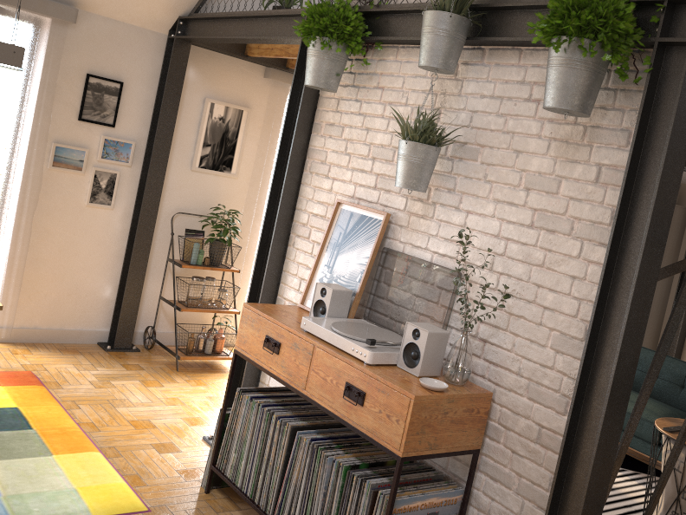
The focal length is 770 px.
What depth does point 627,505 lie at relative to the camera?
190 inches

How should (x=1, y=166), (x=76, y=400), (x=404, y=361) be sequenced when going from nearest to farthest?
(x=404, y=361) < (x=76, y=400) < (x=1, y=166)

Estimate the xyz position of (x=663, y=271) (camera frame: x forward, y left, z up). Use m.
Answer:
(2.74, -1.17, -0.05)

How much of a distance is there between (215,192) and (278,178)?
1.99 m

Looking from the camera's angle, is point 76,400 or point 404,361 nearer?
point 404,361

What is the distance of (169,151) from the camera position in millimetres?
5738

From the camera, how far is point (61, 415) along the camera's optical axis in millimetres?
4417

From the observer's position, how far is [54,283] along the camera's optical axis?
5.65m

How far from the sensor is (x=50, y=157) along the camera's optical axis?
17.7 ft

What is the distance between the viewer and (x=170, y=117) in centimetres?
568

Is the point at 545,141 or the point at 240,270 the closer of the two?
the point at 545,141

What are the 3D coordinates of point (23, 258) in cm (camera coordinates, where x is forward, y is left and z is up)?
(541, 219, 0)

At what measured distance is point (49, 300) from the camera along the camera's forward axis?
5657mm

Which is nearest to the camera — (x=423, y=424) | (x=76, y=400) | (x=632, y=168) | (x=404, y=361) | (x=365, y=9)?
(x=632, y=168)

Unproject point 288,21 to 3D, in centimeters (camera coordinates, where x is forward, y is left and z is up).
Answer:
(447, 32, 139)

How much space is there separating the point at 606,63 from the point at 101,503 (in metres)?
2.82

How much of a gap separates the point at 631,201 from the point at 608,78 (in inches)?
19.5

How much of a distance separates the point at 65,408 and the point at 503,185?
115 inches

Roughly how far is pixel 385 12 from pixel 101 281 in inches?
127

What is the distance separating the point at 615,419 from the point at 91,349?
4191 mm

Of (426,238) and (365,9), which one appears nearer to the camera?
(426,238)

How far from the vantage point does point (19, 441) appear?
3991 millimetres

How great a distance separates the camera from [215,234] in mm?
6314
